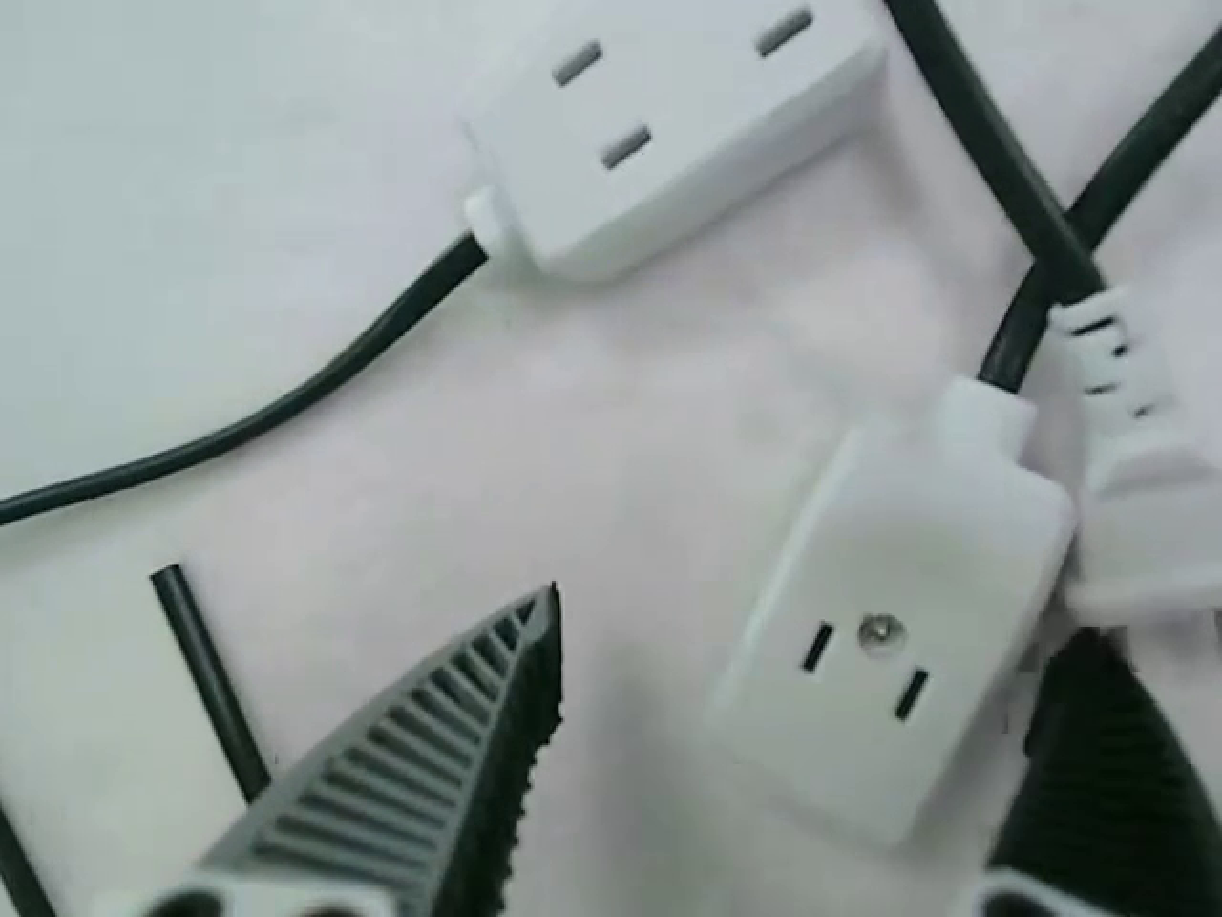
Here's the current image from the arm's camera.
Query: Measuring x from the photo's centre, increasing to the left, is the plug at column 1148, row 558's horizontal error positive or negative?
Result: Negative
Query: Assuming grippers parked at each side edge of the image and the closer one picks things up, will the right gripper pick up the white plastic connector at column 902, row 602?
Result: Yes
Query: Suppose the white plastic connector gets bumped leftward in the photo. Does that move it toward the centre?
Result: Yes
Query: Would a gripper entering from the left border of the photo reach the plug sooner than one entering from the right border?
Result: No
